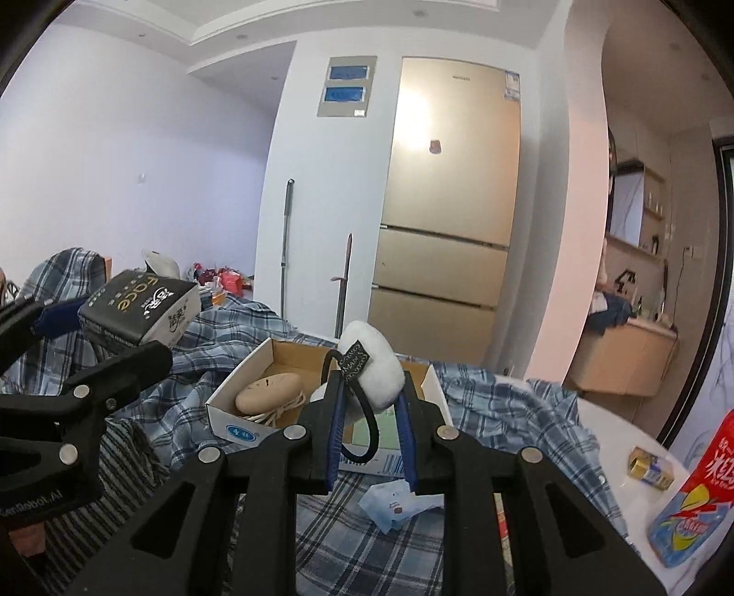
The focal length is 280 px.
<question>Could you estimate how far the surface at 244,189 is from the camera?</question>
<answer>121.6 inches, roughly.</answer>
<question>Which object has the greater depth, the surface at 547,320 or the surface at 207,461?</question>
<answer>The surface at 547,320.</answer>
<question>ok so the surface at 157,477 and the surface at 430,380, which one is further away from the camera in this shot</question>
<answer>The surface at 430,380 is farther.</answer>
